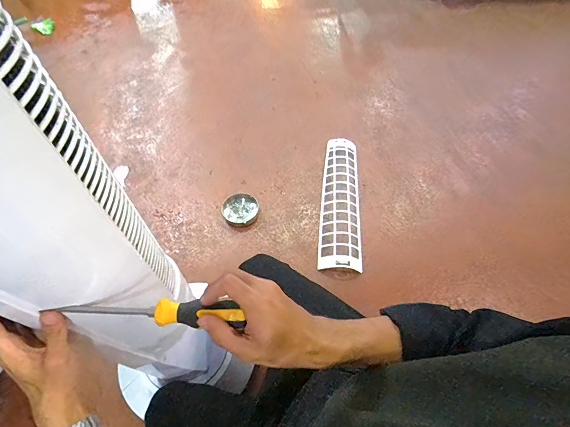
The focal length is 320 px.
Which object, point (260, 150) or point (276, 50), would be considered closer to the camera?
point (260, 150)

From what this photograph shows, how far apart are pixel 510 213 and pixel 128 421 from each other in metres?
1.356

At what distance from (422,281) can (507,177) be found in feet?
1.960

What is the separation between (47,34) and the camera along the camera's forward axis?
1633mm

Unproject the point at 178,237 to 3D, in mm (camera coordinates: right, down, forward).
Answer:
(-345, 79, 1039)

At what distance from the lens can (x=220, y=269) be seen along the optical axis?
971 millimetres

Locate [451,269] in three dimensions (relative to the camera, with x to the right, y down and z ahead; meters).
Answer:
(0.501, 0.169, 0.966)

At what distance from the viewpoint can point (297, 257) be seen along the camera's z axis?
0.985 metres

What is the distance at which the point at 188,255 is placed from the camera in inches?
39.42

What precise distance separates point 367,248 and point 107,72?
1457mm

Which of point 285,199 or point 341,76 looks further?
point 341,76

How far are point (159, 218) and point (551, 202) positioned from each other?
1.379m

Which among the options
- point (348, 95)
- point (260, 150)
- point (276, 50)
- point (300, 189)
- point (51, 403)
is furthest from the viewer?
point (276, 50)

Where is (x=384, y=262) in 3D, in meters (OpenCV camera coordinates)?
(0.301, 0.148, 0.975)

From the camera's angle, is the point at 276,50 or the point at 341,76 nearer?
the point at 341,76

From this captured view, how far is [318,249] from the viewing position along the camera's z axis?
0.998 metres

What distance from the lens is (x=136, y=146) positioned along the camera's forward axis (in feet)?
4.106

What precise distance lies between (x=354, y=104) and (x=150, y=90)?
36.33 inches

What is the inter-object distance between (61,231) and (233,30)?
1982 mm

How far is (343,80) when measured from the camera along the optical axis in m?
1.520

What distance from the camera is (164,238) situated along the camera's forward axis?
1.035 m

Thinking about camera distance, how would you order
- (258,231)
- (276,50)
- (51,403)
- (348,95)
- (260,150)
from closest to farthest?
(51,403)
(258,231)
(260,150)
(348,95)
(276,50)

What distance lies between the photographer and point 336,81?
59.08 inches
